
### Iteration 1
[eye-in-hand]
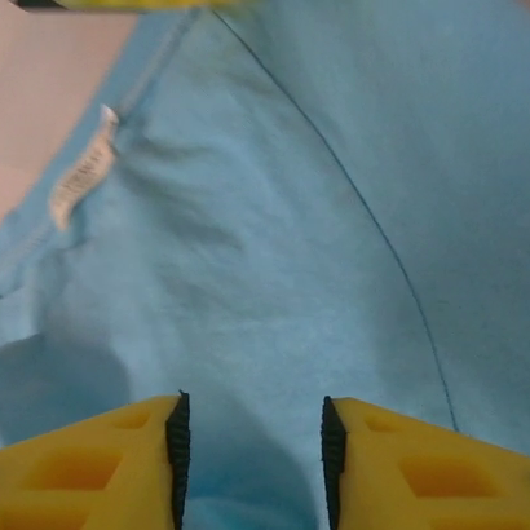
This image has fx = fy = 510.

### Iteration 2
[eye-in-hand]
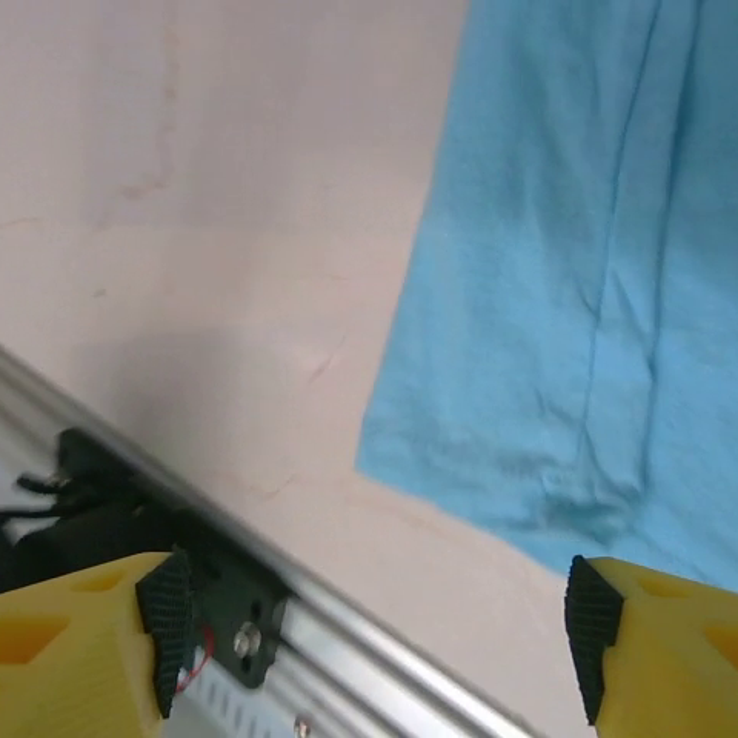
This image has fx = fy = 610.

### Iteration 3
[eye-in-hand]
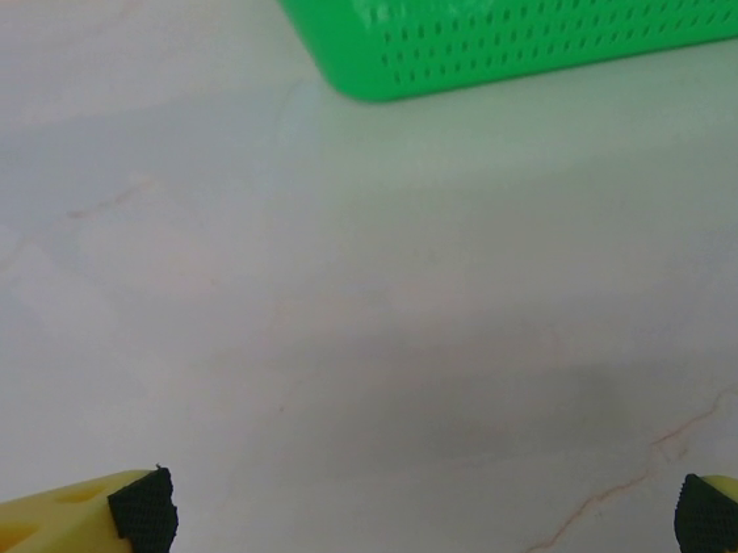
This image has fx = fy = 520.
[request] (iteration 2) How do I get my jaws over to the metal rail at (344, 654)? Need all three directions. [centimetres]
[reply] 1.4 cm left, 17.2 cm down and 12.1 cm forward.
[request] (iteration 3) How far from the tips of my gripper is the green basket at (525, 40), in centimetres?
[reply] approx 21.6 cm
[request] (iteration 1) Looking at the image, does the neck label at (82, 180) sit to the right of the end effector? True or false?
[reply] false
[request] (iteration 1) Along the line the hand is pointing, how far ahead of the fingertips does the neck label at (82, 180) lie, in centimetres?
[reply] 10.3 cm.
